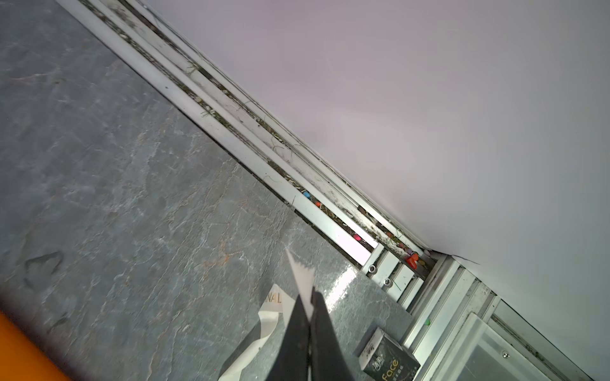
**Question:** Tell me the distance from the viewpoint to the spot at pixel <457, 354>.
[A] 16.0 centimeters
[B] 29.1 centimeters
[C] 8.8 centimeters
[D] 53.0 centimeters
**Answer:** [B] 29.1 centimeters

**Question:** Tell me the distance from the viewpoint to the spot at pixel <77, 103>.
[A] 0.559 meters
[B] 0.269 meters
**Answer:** [B] 0.269 meters

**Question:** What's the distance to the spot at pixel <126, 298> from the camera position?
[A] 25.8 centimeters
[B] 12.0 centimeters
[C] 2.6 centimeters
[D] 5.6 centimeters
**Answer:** [A] 25.8 centimeters

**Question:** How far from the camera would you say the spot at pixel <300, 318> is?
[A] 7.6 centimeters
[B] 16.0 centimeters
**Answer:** [A] 7.6 centimeters

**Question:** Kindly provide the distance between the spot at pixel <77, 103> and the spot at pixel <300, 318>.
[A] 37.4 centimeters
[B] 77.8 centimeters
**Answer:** [A] 37.4 centimeters

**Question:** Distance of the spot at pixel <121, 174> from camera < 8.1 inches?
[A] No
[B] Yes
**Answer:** [A] No

